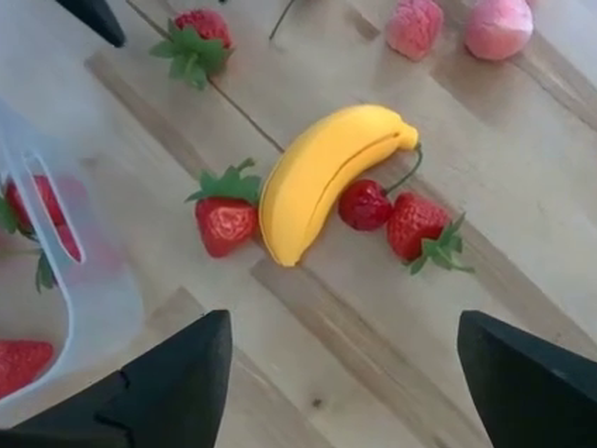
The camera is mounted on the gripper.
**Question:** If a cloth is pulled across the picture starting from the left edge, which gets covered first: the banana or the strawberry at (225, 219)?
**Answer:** the strawberry

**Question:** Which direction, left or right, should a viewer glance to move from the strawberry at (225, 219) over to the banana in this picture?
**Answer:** right

